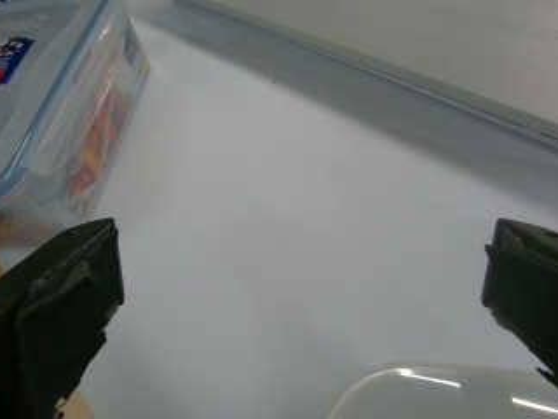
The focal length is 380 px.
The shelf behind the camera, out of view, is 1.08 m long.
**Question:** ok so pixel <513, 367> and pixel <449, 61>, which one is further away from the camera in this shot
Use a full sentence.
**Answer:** Of the two, pixel <513, 367> and pixel <449, 61>, the farther is pixel <449, 61>.

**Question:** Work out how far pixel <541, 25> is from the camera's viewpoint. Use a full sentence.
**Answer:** Pixel <541, 25> sits 24.3cm from the camera.

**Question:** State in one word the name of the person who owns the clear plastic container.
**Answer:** I can't tell who owns it from the photo.

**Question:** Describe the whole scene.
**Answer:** Two dark gripper fingers reach in from the left and right over a mostly empty white surface. A clear plastic container with a blue-edged lid and some orange and red contents sits at the top left, and a pale, shiny rounded object is partly visible at the bottom right. A light-coloured panel or board runs along the top right.

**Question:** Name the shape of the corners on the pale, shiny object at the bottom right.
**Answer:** Smoothly rounded

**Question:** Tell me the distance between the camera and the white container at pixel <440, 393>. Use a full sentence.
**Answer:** Relative to the camera, the white container at pixel <440, 393> sits at a depth of 16.0cm.

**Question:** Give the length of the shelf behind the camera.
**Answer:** The shelf behind the camera is 1.08 m long.

